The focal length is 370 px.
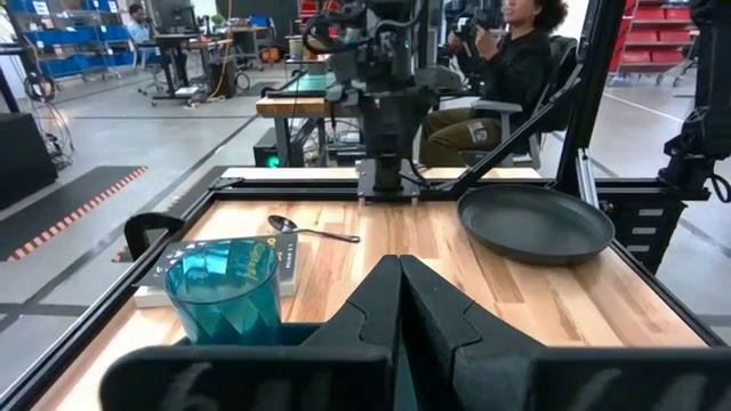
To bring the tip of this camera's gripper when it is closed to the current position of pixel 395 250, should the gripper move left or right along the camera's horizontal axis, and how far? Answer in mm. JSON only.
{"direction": "right", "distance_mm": 34}

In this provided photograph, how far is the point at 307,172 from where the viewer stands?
2.830 feet

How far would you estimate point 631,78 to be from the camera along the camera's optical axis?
5319mm

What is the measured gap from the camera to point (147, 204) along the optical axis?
8.445 ft

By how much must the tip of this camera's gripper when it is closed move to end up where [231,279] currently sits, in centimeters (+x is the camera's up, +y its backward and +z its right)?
(-4.0, -20.4, -12.6)

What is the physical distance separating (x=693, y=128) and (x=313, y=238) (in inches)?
28.97

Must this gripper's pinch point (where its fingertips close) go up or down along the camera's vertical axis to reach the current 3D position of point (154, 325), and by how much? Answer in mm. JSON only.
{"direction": "down", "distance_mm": 125}

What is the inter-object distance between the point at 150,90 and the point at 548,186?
241.53 inches

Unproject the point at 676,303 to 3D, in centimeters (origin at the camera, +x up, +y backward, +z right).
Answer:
(-12.2, -47.5, 40.0)

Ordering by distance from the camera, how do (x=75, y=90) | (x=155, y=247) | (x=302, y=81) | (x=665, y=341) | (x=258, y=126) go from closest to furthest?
1. (x=665, y=341)
2. (x=155, y=247)
3. (x=302, y=81)
4. (x=258, y=126)
5. (x=75, y=90)

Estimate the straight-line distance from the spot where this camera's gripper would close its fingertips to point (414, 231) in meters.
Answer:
0.543

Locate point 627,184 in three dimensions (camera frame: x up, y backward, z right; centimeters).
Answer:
(5.1, -75.7, 53.6)

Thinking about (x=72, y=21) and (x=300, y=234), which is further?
(x=72, y=21)

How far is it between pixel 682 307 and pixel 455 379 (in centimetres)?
56.9

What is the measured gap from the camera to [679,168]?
2.387 feet

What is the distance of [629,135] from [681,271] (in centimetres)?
211.9

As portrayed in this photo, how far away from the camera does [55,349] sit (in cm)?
40.1

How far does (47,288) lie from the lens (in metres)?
1.804

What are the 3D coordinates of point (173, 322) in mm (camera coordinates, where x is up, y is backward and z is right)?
(-141, -457, -243)

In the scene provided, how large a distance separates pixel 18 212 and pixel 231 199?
272.3 centimetres

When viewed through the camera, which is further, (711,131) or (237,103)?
(237,103)

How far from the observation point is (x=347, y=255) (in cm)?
58.7

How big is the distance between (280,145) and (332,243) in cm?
136.7

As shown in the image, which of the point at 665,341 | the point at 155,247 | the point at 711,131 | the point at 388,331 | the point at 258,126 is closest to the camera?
the point at 388,331

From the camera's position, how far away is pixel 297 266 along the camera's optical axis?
537 millimetres

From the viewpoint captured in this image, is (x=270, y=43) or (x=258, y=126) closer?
(x=258, y=126)

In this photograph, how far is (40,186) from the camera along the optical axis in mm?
2816
